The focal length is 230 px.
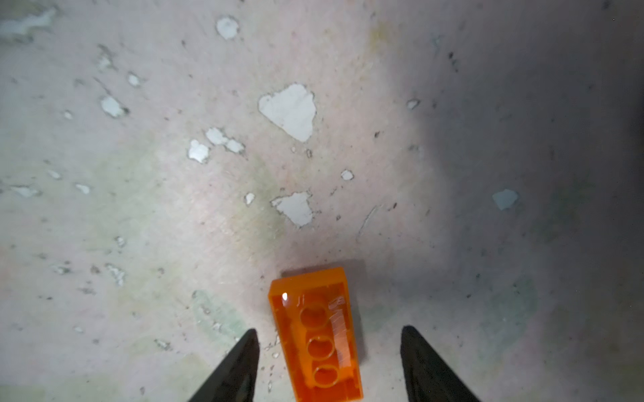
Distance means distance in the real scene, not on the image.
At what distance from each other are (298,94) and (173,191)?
60mm

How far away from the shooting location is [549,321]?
12.6 cm

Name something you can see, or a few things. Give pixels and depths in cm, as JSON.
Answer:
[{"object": "worktop", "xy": [139, 208], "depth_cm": 8.9}, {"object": "orange brick", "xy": [315, 337], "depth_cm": 9.9}]

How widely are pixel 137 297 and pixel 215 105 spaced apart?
0.085m

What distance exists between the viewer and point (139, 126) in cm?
8.1

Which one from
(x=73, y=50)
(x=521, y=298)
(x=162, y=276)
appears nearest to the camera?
(x=73, y=50)

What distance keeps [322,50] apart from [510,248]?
0.119m

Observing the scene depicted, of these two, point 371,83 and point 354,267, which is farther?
point 354,267

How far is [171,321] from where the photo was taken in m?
0.104

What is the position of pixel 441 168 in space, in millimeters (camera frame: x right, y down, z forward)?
(48, -16, 96)

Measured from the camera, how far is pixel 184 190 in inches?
3.50

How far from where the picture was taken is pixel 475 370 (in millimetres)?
131

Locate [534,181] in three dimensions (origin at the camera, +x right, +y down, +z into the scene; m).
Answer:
(0.092, -0.012, 0.101)

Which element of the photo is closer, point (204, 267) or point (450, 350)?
point (204, 267)

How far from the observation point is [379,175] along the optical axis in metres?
0.094

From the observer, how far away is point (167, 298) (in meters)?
0.101

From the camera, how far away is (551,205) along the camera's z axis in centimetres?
10.6

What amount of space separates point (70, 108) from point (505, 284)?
0.196 metres
